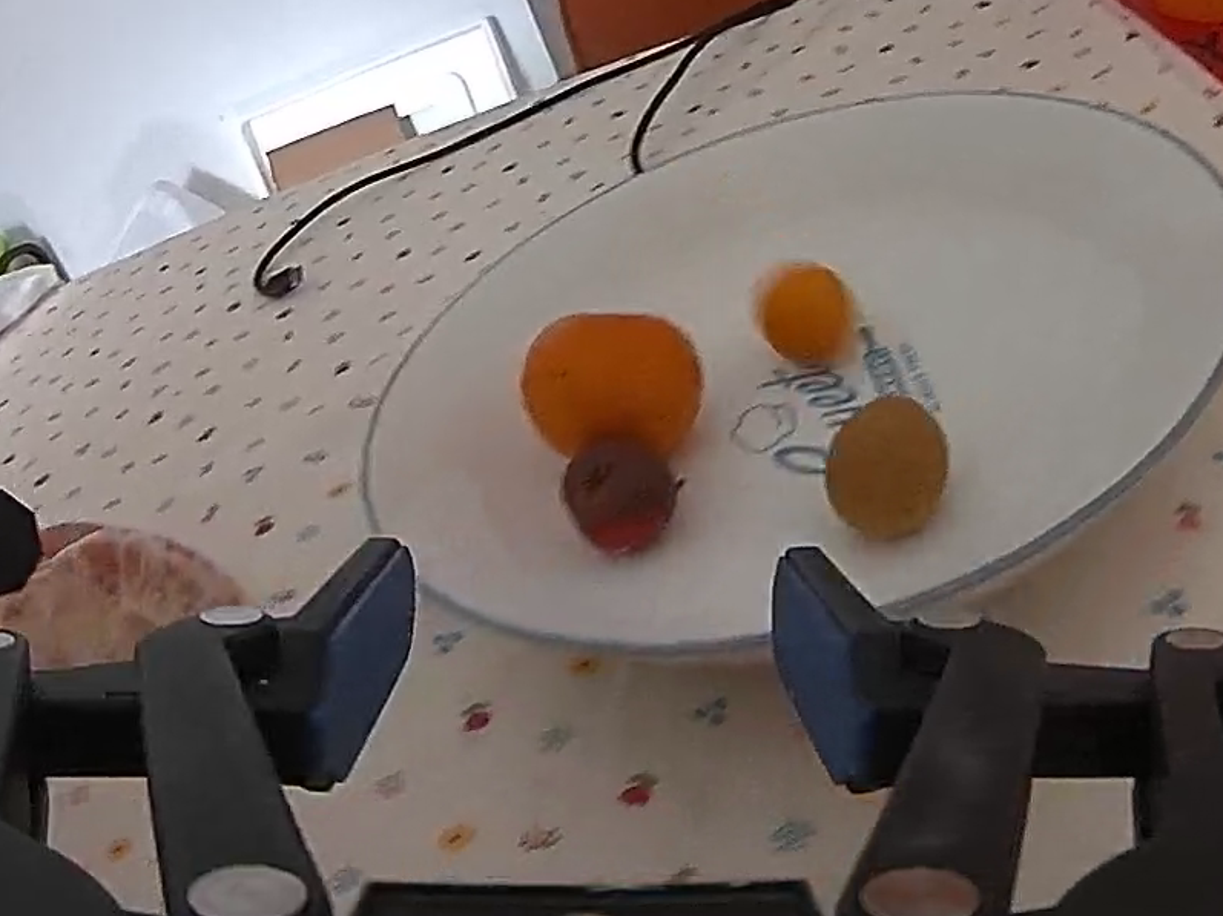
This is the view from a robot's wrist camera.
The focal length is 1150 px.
Width across the dark red fruit at (x=619, y=488), please.
Approximately 2.4 centimetres
How long is the small orange at (x=602, y=370), as best you can tell?
Approximately 4.3 centimetres
How wide must the gripper open to fit around the small orange at (x=602, y=370)?
Approximately 2.9 centimetres
